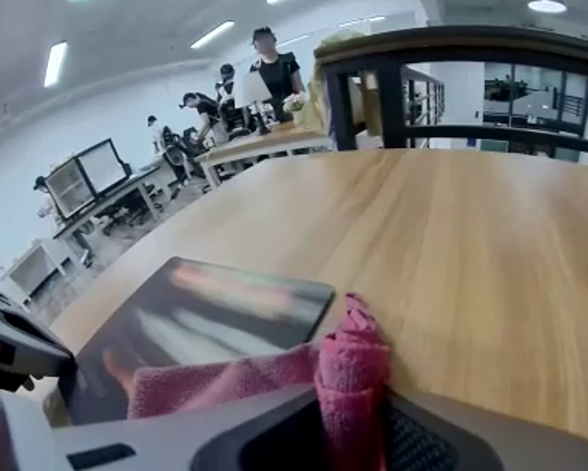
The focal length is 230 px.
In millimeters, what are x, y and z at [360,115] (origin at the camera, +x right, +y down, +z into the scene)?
(186, -375, 660)

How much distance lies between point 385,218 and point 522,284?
14.8 cm

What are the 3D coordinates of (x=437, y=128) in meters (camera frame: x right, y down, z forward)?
(0.342, -0.282, 0.488)

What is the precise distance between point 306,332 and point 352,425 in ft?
0.24

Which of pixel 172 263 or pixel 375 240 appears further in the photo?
pixel 172 263

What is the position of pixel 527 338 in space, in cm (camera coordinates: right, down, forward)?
(12.9, 5.7, 7.9)

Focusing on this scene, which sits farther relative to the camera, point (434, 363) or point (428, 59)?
point (428, 59)

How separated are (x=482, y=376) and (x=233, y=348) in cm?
15.6

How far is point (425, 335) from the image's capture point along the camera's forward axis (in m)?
0.11

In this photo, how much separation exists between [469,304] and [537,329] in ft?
0.15

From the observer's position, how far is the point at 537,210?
0.540 ft

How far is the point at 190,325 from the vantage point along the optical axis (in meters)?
0.19

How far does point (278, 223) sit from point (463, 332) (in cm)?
23.9

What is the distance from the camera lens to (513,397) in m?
0.06

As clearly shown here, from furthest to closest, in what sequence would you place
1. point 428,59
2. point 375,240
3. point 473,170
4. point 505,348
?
point 428,59 > point 473,170 > point 375,240 > point 505,348

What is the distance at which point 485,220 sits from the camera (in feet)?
0.59

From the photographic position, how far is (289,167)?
53.1 cm

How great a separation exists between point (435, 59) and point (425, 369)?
613 millimetres

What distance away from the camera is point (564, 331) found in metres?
0.07

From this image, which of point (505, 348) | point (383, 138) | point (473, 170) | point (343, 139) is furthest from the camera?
point (343, 139)

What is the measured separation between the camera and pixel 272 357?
0.422 feet

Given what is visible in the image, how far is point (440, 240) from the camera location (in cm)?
17.8

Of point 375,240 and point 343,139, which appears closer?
point 375,240
